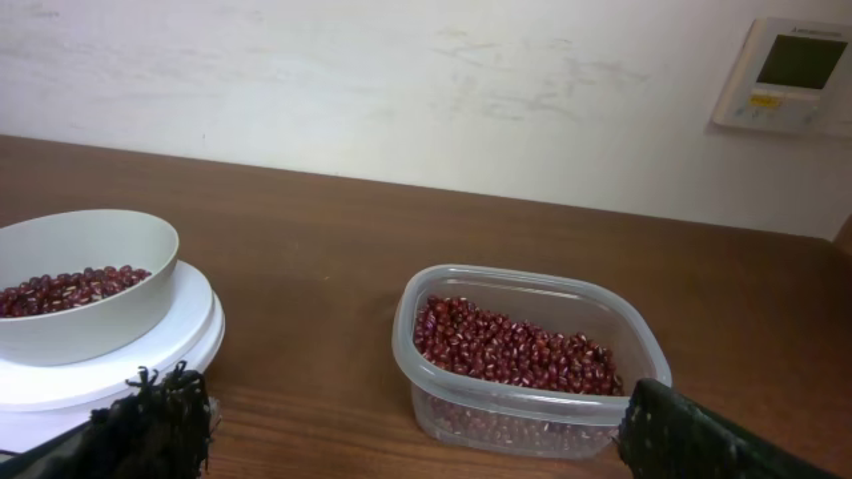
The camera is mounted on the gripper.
[request] What lateral offset do the fingertips have to make up to be aligned with the white bowl near (55, 245)? Roughly is fine.
[reply] Close to 26 centimeters left.
